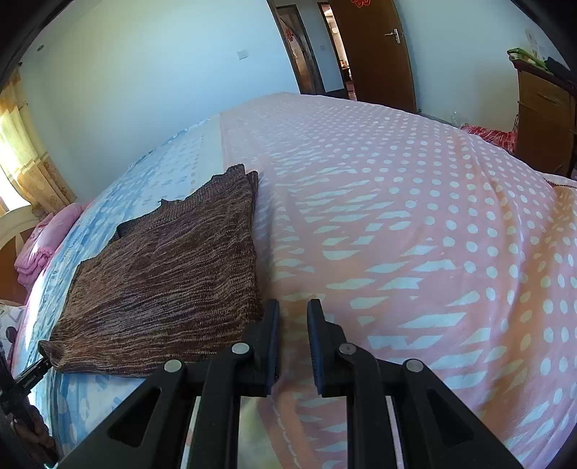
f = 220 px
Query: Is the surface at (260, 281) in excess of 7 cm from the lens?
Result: Yes
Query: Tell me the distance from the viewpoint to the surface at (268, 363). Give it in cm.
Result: 7 cm from the camera.
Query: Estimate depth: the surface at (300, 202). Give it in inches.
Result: It's about 8 in away.
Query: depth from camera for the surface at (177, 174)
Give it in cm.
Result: Estimated at 43 cm.
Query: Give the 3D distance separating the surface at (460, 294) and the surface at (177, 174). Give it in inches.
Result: They're about 20 in apart.
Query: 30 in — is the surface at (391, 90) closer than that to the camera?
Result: No
